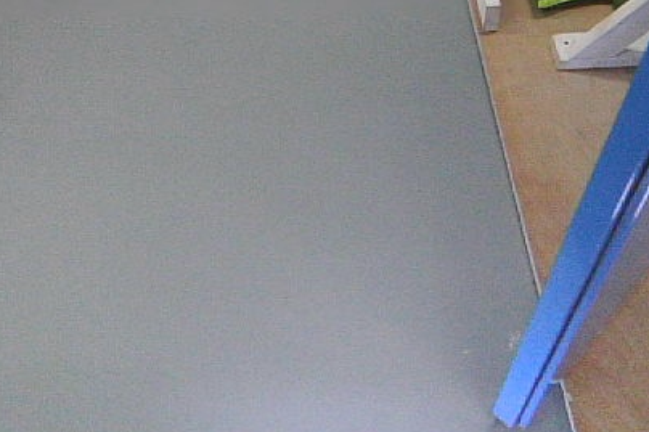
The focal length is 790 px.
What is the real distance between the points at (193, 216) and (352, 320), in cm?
36.2
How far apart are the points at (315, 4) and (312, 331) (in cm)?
80.2
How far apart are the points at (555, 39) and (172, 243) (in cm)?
91.6
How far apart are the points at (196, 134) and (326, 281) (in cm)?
42.8
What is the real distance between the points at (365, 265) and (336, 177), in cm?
20.2
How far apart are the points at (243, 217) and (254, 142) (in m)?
0.18
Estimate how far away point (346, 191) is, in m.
1.53
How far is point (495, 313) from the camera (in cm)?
135.9
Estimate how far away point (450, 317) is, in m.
1.36
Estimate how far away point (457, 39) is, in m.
1.78
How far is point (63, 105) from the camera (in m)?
1.68
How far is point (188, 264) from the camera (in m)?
1.43
